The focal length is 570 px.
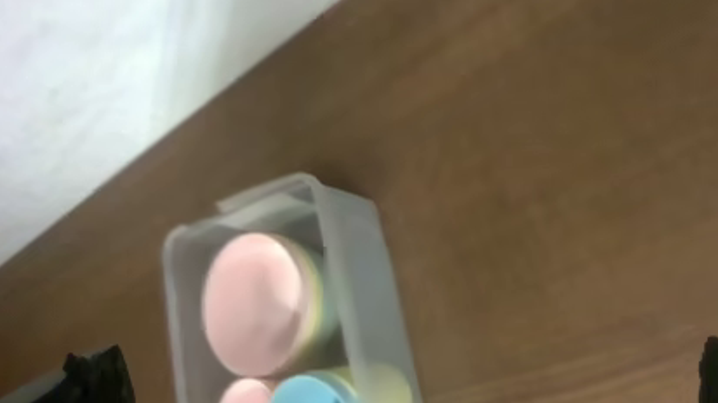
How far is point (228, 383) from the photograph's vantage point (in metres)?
0.525

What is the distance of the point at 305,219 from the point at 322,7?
0.219m

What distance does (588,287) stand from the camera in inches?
15.71

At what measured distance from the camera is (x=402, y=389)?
0.447 m

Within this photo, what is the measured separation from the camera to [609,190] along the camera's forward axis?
1.300 ft

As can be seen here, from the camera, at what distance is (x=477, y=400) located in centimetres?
44.2

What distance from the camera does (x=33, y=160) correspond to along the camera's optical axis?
68.5cm

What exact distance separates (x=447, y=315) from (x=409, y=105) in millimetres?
187

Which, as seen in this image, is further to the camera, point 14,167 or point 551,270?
point 14,167

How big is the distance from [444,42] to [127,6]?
0.280m

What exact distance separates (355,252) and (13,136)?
1.395ft

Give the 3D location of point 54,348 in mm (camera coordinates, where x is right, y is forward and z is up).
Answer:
(-409, 804, -197)

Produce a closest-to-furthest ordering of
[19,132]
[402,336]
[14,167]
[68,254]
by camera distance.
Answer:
[402,336]
[19,132]
[14,167]
[68,254]

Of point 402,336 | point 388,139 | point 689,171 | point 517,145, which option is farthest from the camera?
point 388,139

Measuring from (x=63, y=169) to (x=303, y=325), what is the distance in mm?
428

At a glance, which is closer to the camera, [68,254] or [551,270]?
[551,270]

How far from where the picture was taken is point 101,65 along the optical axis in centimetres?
56.2

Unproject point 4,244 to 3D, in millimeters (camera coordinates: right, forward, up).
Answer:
(-517, 867, -61)

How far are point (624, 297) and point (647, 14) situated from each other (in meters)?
0.206

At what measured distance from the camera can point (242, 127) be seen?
63.0cm

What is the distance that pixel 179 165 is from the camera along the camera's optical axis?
68.9 centimetres

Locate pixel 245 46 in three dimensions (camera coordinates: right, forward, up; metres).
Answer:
(-0.118, 0.595, 0.164)

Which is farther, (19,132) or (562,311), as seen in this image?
(19,132)
